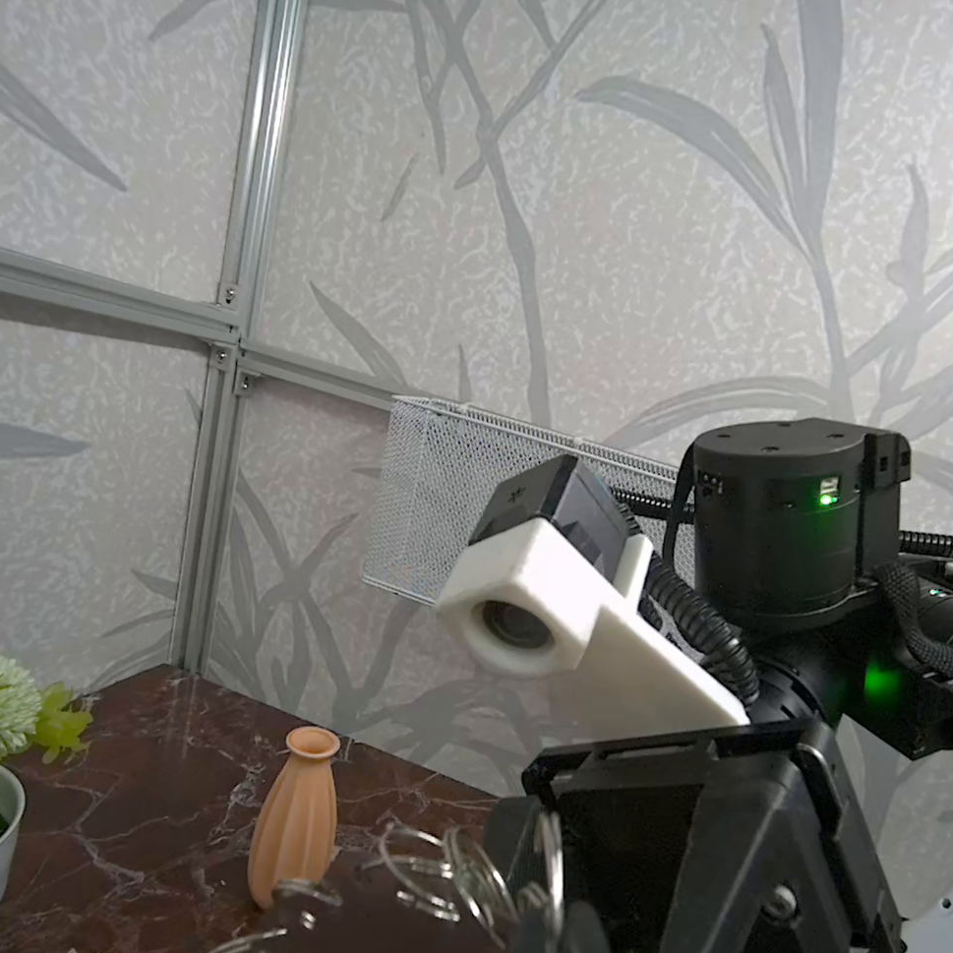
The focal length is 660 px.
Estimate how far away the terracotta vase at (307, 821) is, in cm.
47.8
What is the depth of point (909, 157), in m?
0.612
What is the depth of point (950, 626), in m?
0.257
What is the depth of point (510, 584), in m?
0.147
